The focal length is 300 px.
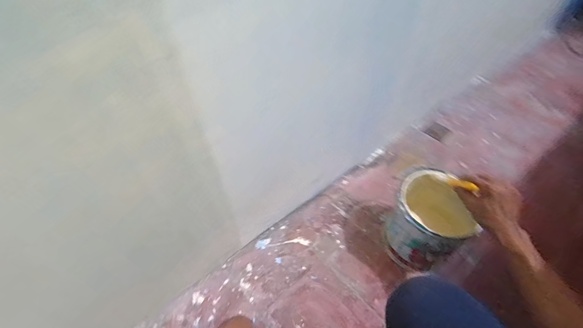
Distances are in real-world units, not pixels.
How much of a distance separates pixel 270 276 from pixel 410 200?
0.422 m

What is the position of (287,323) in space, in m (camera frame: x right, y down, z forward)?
(-0.010, 0.353, 0.672)

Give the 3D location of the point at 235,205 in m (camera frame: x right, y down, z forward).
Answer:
(-0.122, 0.091, 0.669)

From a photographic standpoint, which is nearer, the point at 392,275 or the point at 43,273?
the point at 43,273

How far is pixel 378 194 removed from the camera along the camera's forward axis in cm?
90.2

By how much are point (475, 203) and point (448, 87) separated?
27.31 inches

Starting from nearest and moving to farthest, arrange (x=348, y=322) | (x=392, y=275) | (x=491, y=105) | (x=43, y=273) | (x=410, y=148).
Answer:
(x=43, y=273), (x=348, y=322), (x=392, y=275), (x=410, y=148), (x=491, y=105)

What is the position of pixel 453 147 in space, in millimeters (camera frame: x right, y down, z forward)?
(546, -55, 1022)

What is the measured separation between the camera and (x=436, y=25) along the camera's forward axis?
1080 mm

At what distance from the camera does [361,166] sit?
0.975m

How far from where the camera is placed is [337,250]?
30.86 inches

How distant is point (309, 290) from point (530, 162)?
0.864 m

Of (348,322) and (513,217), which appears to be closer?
(513,217)

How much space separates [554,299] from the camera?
1.444 feet

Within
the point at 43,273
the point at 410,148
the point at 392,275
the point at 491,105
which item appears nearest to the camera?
the point at 43,273

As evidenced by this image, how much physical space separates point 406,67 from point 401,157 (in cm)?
32.1

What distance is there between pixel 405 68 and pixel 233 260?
842 millimetres

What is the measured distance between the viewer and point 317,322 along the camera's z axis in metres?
0.672

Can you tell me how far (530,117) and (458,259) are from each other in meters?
0.708

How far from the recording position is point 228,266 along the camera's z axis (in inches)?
29.90

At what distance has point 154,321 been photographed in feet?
2.213

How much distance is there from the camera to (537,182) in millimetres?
1013

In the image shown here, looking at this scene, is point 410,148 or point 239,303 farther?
point 410,148
